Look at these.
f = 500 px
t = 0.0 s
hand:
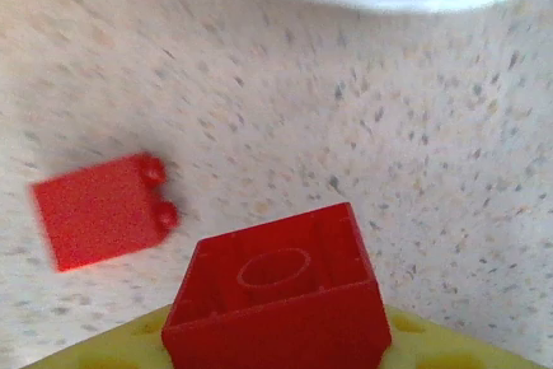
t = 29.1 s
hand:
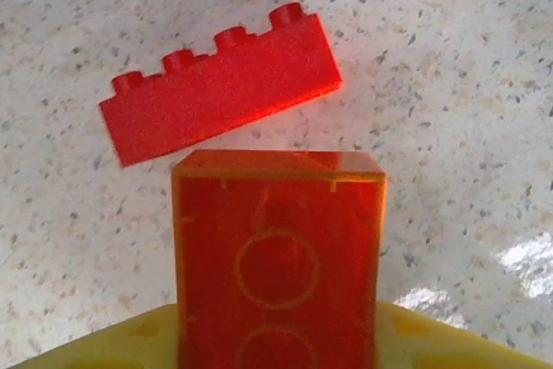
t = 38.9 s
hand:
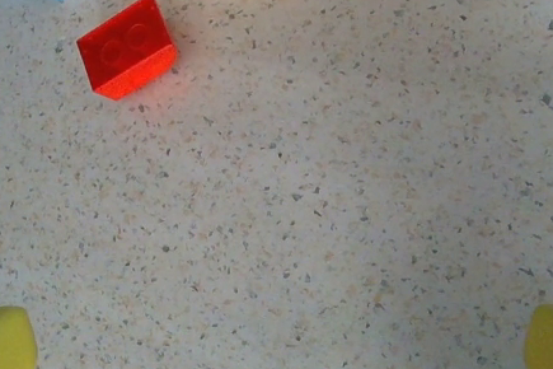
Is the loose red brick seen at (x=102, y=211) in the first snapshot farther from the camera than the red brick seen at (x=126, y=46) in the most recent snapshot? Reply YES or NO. NO.
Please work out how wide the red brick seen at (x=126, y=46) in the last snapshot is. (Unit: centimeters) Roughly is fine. 5
